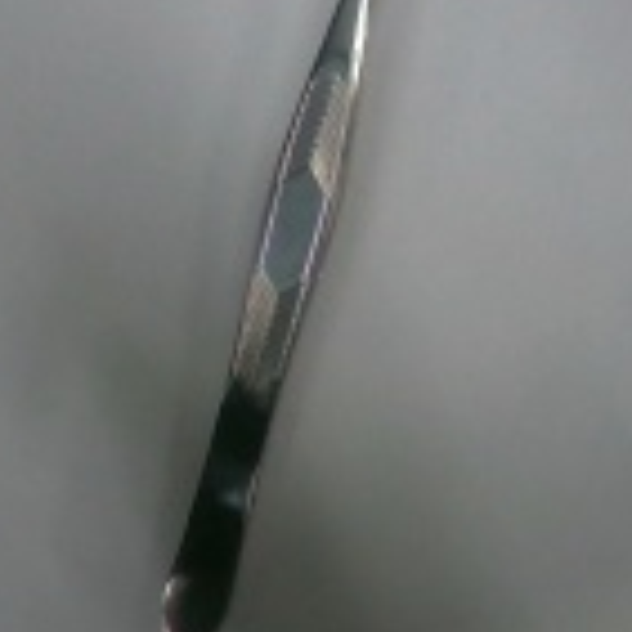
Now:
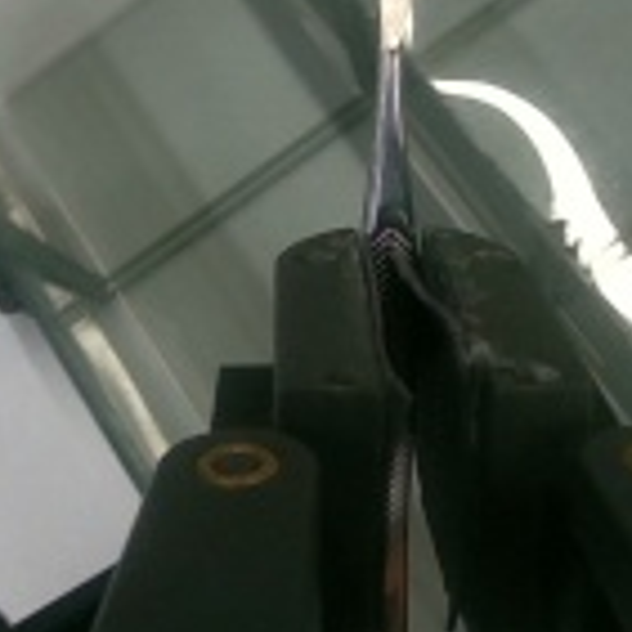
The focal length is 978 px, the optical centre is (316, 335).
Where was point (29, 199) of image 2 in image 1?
out of view
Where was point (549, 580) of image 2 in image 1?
on the gripper
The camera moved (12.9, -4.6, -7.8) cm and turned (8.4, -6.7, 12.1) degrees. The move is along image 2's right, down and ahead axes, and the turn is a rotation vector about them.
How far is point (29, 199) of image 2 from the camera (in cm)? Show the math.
Same point in image 1: out of view, so can't triangulate
Estimated depth ≈ 18.9 cm
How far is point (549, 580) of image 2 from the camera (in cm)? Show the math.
Same point in image 1: it moves with the camera, so can't triangulate
Estimated depth ≈ 8.0 cm
